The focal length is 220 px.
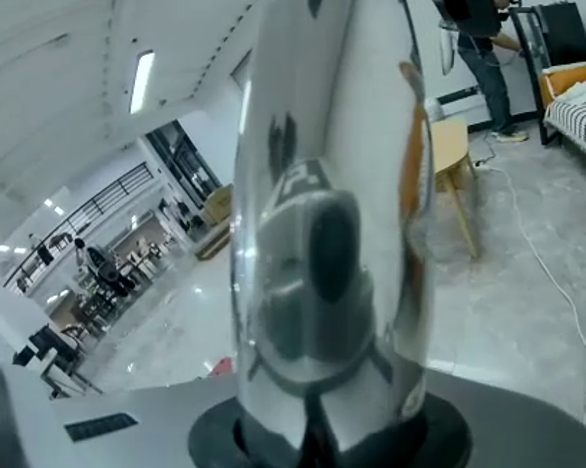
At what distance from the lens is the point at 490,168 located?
3.824 feet

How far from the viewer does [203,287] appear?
2.647 meters

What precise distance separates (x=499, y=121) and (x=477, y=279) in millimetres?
1764

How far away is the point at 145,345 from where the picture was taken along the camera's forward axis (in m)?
2.268

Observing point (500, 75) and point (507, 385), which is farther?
point (500, 75)

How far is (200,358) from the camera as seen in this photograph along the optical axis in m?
1.386

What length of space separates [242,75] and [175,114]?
1.584 meters

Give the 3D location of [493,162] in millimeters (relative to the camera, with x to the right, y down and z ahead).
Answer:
(1485, -580, 1199)

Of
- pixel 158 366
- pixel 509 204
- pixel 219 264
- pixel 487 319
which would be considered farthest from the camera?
pixel 219 264

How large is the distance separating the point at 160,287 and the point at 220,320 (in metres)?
2.581

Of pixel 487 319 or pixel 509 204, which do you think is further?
pixel 509 204

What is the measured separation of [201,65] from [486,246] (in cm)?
465.7

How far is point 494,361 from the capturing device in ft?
1.339

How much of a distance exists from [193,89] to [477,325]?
5322 millimetres

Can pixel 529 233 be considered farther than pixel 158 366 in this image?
No

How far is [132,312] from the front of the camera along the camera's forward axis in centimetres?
323.0

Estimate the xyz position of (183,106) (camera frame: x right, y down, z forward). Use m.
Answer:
(-2.341, -2.634, 4.103)

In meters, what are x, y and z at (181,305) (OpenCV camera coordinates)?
(-1.449, 0.883, 2.623)

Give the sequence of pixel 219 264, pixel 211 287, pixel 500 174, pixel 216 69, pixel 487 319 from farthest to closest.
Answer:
1. pixel 216 69
2. pixel 219 264
3. pixel 211 287
4. pixel 500 174
5. pixel 487 319

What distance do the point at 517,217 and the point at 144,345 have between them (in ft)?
12.008

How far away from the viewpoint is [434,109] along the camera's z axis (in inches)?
66.19

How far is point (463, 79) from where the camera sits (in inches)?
68.01

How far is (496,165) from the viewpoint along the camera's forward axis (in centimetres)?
115.1
